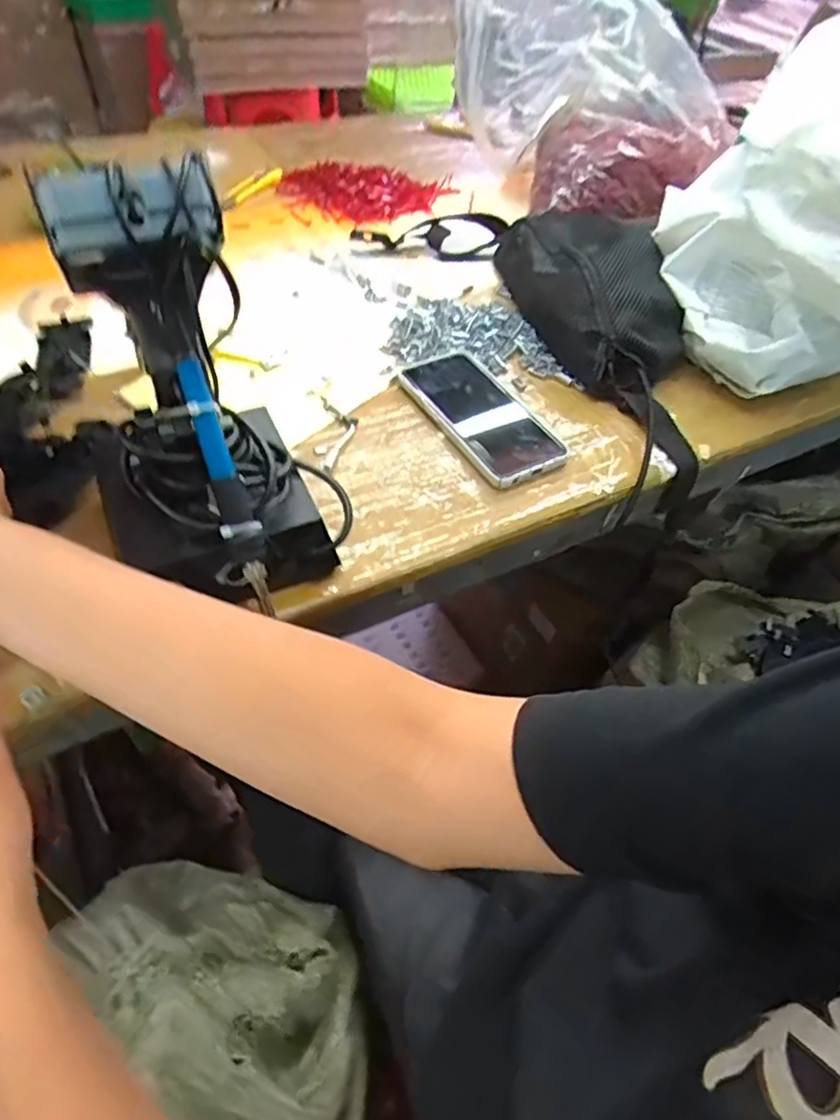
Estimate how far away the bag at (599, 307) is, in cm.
65.0
